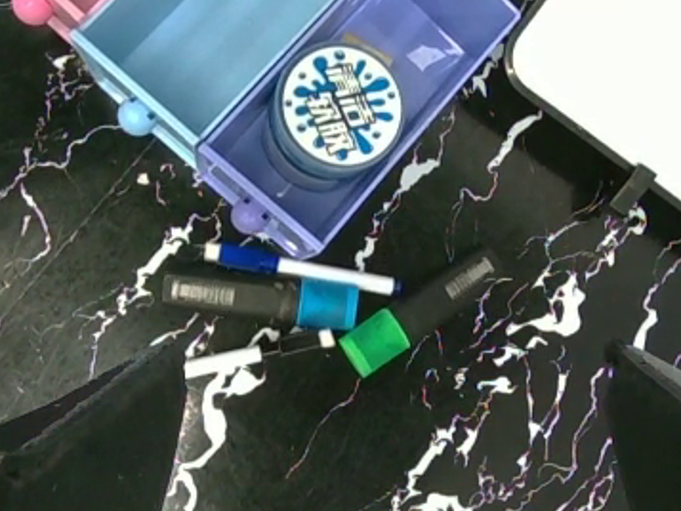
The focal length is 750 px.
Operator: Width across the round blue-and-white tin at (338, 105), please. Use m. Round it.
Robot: Approximately 0.06 m.
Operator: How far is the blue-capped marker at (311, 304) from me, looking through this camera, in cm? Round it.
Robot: Approximately 41 cm.
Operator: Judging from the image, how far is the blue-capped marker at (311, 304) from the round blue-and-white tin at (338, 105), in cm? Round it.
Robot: Approximately 11 cm.
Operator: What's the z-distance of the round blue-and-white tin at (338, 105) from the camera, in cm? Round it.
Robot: Approximately 36 cm.
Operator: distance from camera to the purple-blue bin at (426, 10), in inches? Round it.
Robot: Approximately 17 in.
